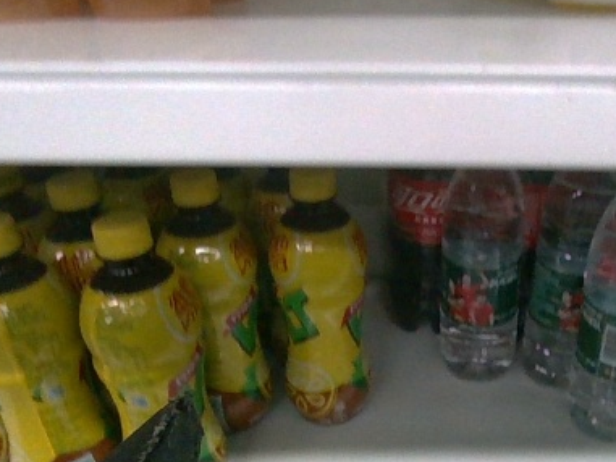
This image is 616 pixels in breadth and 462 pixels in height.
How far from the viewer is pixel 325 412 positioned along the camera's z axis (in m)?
0.488

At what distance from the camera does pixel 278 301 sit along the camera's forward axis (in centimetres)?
46.7

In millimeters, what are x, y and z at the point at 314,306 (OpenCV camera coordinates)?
(5, 52, 446)

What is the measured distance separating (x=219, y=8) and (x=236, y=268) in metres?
0.164

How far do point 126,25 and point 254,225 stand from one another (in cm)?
17.7

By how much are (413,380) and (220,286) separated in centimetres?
20.0

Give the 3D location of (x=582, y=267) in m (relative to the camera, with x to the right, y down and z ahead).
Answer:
(0.202, 0.026, 0.457)

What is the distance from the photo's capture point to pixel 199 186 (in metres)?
0.438

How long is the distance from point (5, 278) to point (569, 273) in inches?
14.60

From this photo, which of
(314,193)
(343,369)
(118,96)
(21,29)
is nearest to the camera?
(118,96)

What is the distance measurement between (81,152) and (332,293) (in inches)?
8.89

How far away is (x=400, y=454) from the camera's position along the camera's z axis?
0.471 metres

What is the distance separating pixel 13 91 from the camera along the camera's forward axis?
251 mm

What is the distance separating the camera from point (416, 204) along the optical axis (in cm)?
53.4

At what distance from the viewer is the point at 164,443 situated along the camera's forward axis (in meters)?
0.087

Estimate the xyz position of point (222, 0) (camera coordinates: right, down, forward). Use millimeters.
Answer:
(-56, -154, 461)

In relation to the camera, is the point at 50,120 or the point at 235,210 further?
the point at 235,210

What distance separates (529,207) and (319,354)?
0.196m

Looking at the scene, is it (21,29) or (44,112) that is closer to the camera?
(44,112)

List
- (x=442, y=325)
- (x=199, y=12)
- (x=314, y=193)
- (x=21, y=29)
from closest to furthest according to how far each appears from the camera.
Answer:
(x=21, y=29)
(x=199, y=12)
(x=314, y=193)
(x=442, y=325)

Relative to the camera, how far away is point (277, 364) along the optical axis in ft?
1.760

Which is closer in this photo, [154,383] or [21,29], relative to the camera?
[21,29]

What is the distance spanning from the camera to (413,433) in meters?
0.489
